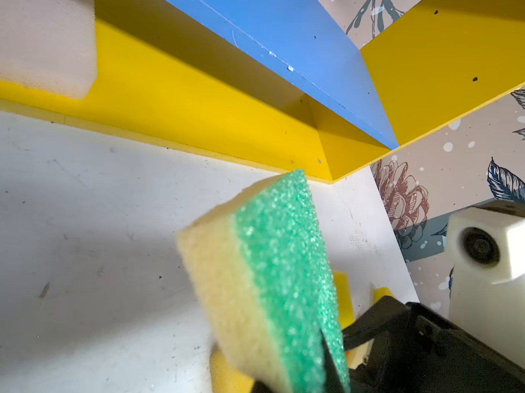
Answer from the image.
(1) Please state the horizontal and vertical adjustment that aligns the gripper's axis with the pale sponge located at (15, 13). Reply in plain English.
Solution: Aligning the claw with the pale sponge located at (15, 13) in the tool frame takes 18.1 cm to the left and 10.6 cm up.
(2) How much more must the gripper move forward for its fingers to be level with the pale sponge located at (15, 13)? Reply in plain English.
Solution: Along the tool axis, the pale sponge located at (15, 13) sits beyond the tool tip by 13.5 cm.
